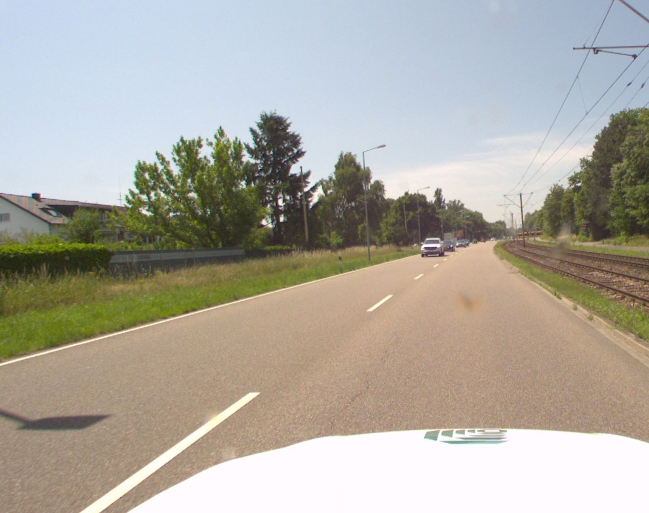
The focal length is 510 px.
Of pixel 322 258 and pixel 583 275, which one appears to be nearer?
pixel 583 275

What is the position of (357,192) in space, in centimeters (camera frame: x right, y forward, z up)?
(496, 7100, 866)

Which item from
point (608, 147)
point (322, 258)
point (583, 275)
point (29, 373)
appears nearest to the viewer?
point (29, 373)

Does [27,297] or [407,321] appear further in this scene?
[27,297]

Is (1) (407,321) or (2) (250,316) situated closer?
(1) (407,321)

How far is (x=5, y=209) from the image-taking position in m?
69.8

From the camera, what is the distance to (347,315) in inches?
421

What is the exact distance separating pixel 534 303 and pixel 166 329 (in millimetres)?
7437

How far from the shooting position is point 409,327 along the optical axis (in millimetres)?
8715

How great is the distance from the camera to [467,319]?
9.20 meters

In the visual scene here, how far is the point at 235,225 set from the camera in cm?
4163

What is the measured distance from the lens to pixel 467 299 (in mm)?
12087

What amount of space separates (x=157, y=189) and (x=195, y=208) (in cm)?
329

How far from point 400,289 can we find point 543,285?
14.3ft

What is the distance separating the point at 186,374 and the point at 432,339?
328cm

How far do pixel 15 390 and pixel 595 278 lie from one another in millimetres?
15380

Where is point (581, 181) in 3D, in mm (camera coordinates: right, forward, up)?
(36067, 65399, 10462)

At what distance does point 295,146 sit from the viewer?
6330 centimetres

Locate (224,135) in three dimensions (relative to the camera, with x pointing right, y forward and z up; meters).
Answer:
(-7.64, 44.98, 9.80)

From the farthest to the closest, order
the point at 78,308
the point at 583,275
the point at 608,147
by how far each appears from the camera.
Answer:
the point at 608,147 → the point at 583,275 → the point at 78,308

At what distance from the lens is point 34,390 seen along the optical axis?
6.71 meters

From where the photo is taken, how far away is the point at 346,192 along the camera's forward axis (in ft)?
234

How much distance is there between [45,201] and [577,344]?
79256 mm
